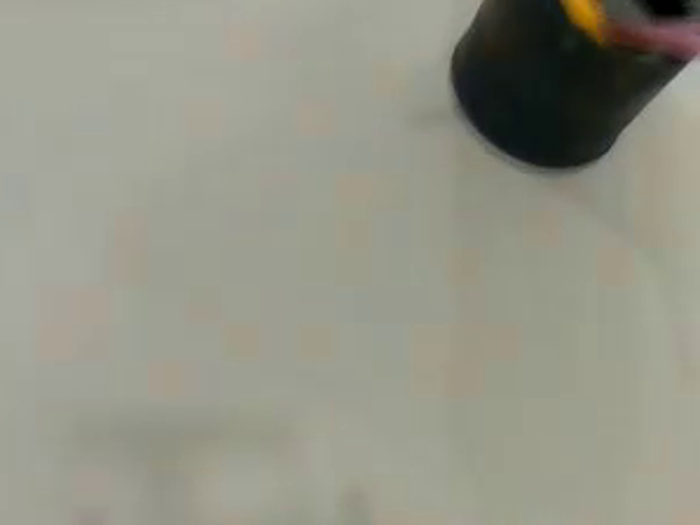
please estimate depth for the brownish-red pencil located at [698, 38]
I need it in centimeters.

~26.0 centimeters

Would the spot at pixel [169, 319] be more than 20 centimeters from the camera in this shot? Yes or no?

yes

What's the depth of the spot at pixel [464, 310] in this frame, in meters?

~0.336 meters

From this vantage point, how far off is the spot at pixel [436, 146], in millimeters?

~356 millimeters

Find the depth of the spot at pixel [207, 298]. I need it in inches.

~12.7 inches

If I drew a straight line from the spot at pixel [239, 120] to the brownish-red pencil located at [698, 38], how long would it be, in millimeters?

~182 millimeters

